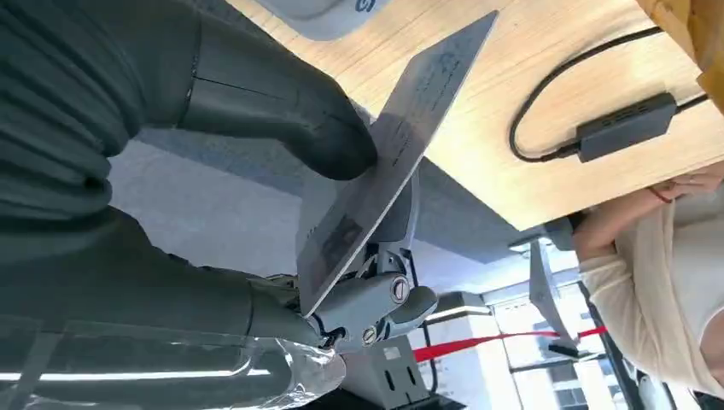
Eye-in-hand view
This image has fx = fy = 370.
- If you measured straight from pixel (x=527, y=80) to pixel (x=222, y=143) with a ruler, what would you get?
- About 139.5 cm
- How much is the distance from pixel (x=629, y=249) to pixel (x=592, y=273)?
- About 8.6 cm
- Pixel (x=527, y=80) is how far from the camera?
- About 26.3 cm
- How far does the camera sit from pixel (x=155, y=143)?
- About 139.3 cm
